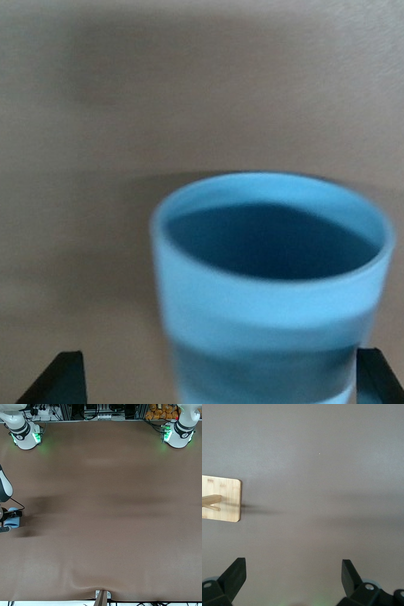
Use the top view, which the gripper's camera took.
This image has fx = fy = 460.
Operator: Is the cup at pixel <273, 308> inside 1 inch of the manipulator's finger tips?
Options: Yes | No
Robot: No
